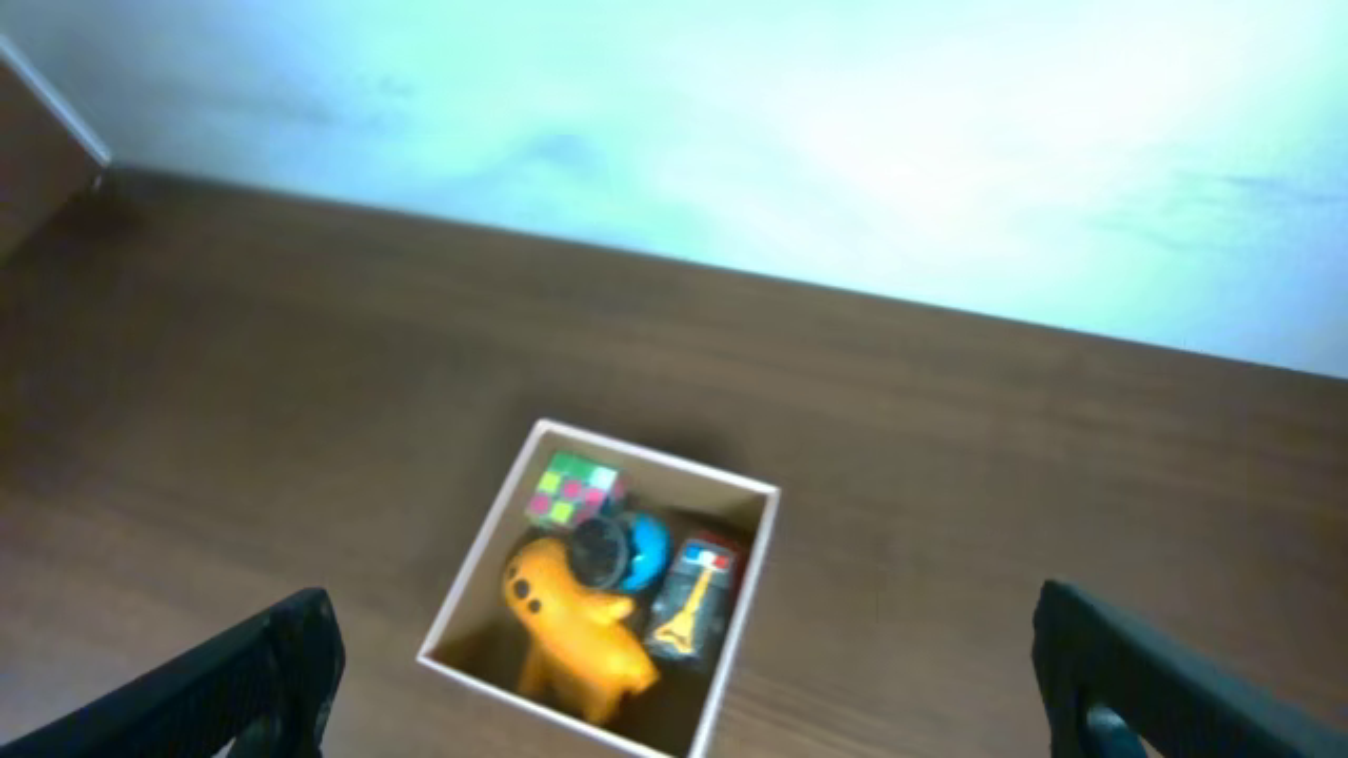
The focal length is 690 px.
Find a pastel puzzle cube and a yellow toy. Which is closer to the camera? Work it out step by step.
Pastel puzzle cube: at (578, 493), depth ≈ 53.3 cm
Yellow toy: at (586, 660), depth ≈ 46.0 cm
Depths: 46.0 < 53.3
Answer: yellow toy
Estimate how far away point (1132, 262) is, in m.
0.574
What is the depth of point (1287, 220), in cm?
50.5
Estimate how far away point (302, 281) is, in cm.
76.4
